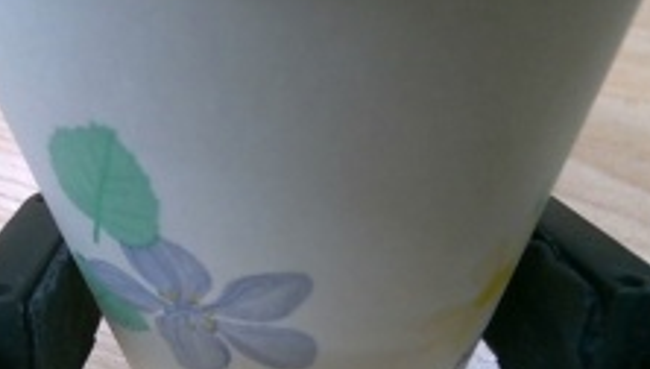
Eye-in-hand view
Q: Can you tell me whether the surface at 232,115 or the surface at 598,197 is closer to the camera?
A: Closer: the surface at 232,115
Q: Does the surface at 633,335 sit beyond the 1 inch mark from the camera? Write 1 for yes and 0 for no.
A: 1
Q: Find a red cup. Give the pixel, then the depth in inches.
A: I can't see the red cup here.
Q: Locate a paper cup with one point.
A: 285,133
